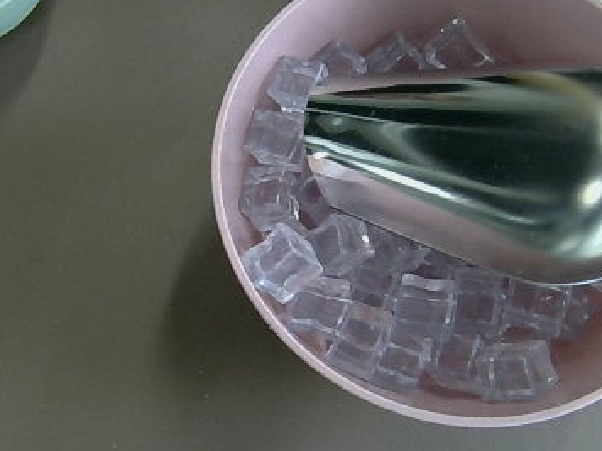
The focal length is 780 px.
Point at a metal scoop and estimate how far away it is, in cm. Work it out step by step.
Position in the image: (540, 174)
Opposite edges: (545, 71), (550, 282)
Apparent span = √((550 − 545)² + (282 − 71)²) = 211 px
Actual span ≈ 8.2 cm
Depth = focal length × actual span / apparent span = 780 × 8.2 / 211 = 30.3 cm
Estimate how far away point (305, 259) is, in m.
0.326
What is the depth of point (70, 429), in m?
0.370
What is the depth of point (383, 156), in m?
0.312
